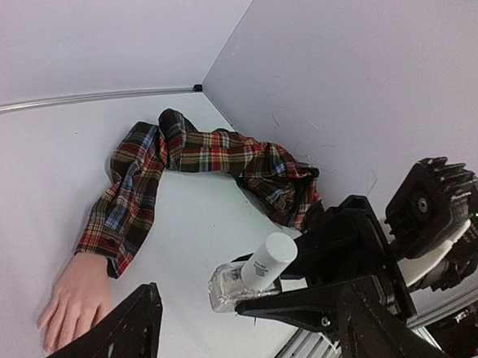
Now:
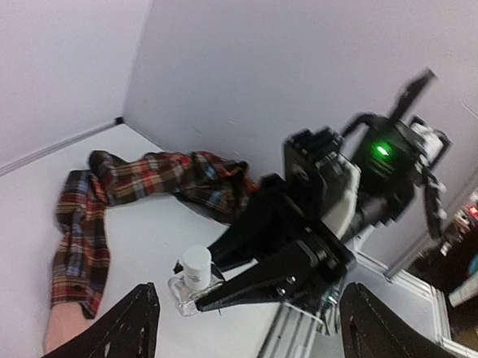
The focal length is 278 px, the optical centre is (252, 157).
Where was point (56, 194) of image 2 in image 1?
[118, 140]
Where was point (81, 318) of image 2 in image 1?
[103, 274]
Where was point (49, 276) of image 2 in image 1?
[84, 219]
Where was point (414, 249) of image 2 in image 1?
[443, 310]
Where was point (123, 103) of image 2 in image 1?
[207, 72]
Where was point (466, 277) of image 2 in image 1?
[473, 354]
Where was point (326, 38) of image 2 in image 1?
[433, 72]
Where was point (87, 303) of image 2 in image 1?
[116, 261]
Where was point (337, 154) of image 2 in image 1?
moved
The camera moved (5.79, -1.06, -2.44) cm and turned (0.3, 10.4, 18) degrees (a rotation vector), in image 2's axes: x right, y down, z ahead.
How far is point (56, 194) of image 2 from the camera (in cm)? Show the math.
Match in image 1: (118, 140)
Lens distortion: too large to triangulate
Depth ≈ 54.1 cm
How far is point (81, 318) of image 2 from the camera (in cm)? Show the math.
Match in image 1: (103, 274)
Lens distortion: too large to triangulate
Depth ≈ 33.8 cm
